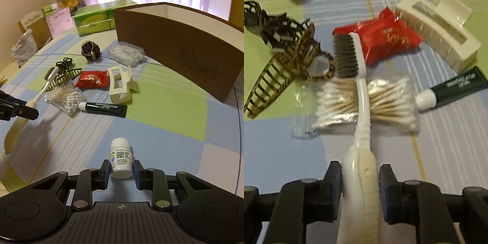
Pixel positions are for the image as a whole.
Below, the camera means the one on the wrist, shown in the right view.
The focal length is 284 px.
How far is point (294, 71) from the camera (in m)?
0.228
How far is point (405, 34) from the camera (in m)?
0.248
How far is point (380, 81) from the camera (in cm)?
21.5
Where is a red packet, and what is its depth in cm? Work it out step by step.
Position in the image: (387, 35)
Opposite edges: (370, 19), (386, 58)
Size in the image = √((386 − 370)² + (58 − 19)²) = 42 px
Physical size ≈ 3.8 cm
Distance = focal length × physical size / size in the image = 284 × 3.8 / 42 = 25.7 cm
